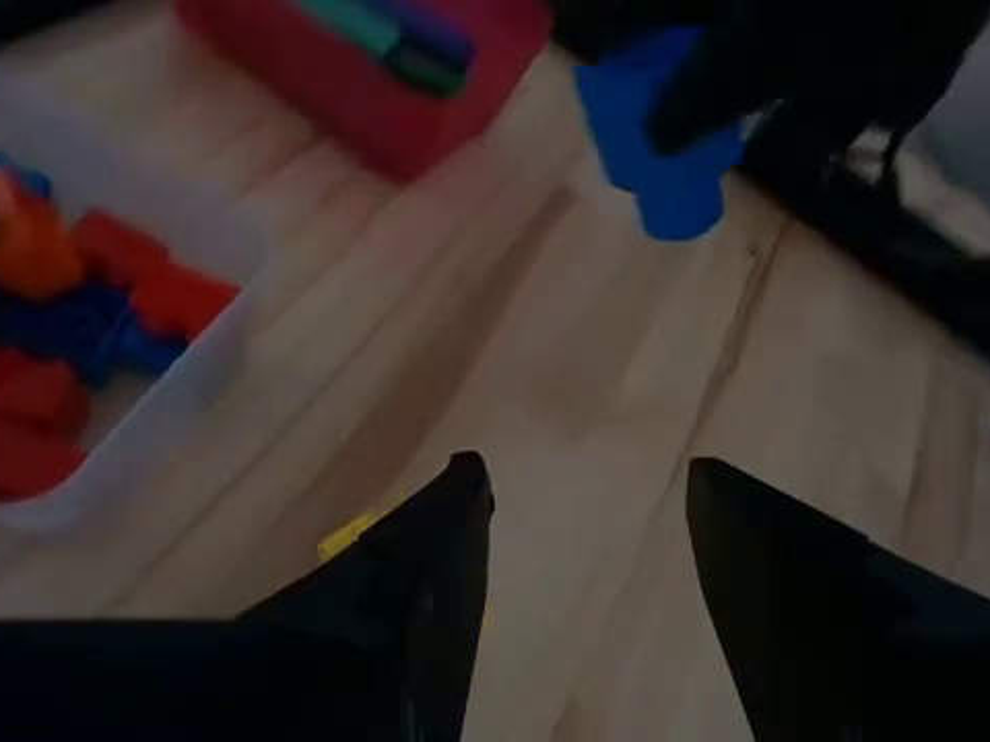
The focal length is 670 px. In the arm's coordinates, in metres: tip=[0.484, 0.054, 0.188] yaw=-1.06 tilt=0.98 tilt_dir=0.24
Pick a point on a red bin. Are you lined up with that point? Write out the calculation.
Red bin: pixel (401, 126)
Spot straight below the gripper: (388, 675)
Gap right in the picture ≈ -0.033 m
Gap up in the picture ≈ 0.248 m
Picture right, in the arm's axes = (cos(yaw), sin(yaw)) = (cos(-1.06), sin(-1.06)) = (0.489, -0.872)
Picture up, in the arm's axes = (-sin(yaw), cos(yaw)) = (0.872, 0.489)
Move = gap right * picture right + gap up * picture up = -0.033 * (0.489, -0.872) + 0.248 * (0.872, 0.489) = (0.200, 0.150) m
Target = tip + move = (0.484, 0.054) + (0.200, 0.150) = (0.684, 0.204) m
Length of the move = sqrt(0.200^2 + 0.150^2) = 0.250 m
Lined up (within 0.02 m)? 0.250 >= 0.02, so no
